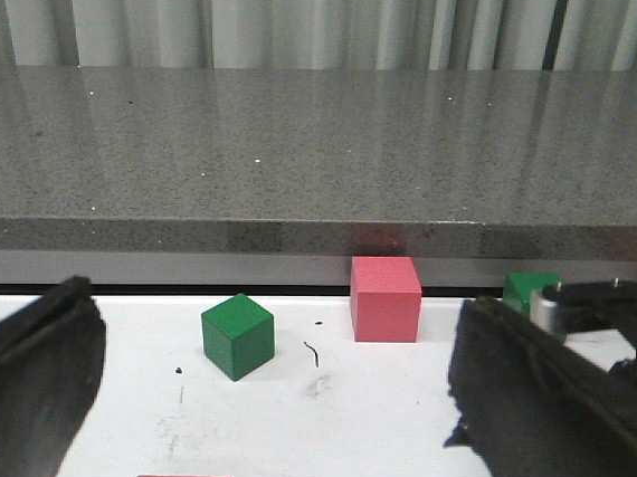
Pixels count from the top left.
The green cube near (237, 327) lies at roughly 47.7 cm from the camera.
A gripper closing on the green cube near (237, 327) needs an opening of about 7.3 cm.
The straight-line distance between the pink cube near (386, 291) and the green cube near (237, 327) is 14.0 cm.
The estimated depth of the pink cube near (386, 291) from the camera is 50.6 cm.
